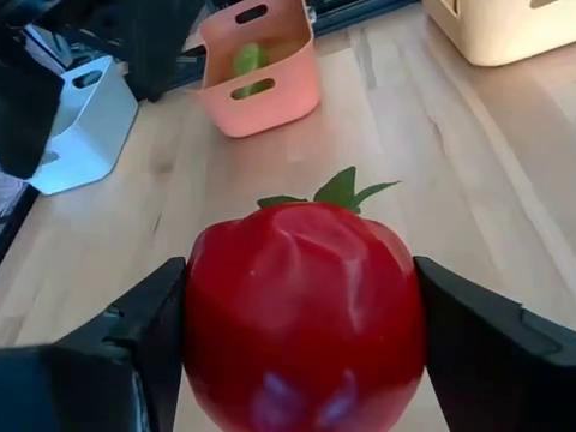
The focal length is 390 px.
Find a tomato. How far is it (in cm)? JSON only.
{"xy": [306, 330], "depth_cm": 7.6}
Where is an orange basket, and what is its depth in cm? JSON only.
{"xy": [269, 23], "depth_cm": 53.1}
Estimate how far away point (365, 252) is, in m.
0.08
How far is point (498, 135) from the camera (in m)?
0.33
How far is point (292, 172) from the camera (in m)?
0.39
